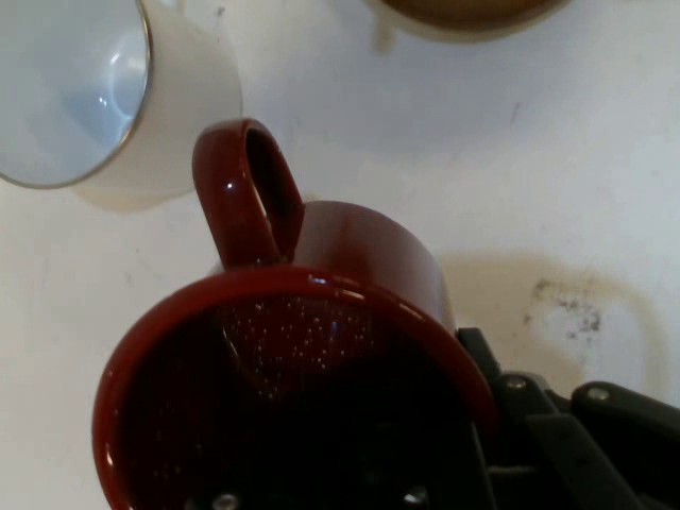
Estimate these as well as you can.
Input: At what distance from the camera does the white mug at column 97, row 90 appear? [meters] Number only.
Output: 0.372
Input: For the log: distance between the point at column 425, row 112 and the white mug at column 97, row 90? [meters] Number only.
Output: 0.189
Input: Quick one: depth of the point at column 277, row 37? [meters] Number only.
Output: 0.358
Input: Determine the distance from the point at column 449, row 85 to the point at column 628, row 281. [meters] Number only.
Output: 0.130
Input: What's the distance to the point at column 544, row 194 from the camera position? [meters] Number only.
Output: 0.317
